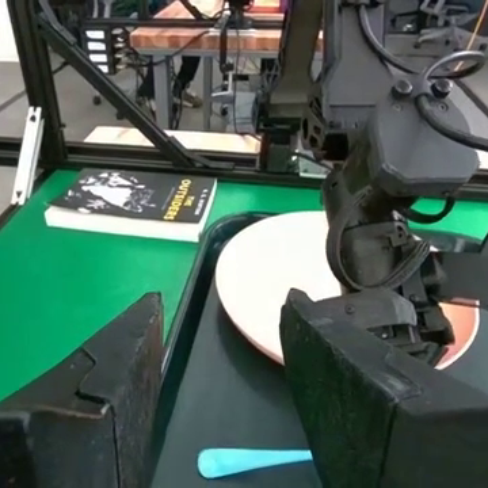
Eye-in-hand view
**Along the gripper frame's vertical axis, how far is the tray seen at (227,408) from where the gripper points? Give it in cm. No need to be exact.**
20 cm down

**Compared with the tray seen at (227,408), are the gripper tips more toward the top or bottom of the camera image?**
top

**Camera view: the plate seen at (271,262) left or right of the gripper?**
right

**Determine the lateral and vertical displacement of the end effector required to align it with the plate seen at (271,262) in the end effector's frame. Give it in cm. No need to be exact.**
8 cm right; 13 cm down

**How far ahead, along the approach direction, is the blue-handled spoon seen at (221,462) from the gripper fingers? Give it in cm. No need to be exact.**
15 cm

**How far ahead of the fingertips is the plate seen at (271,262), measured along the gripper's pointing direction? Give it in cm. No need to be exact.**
34 cm

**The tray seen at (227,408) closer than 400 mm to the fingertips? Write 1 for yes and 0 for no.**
1

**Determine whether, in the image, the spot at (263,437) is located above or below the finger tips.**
below

